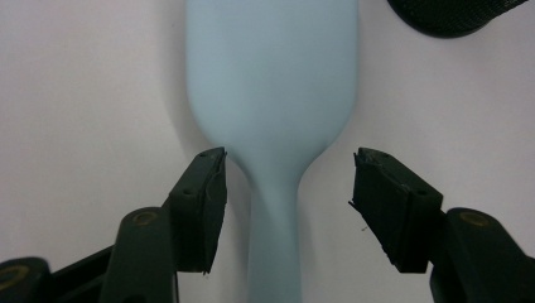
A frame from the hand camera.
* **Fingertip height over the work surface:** 1.2 inches
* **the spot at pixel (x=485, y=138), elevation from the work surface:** 0.0 inches
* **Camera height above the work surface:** 5.6 inches
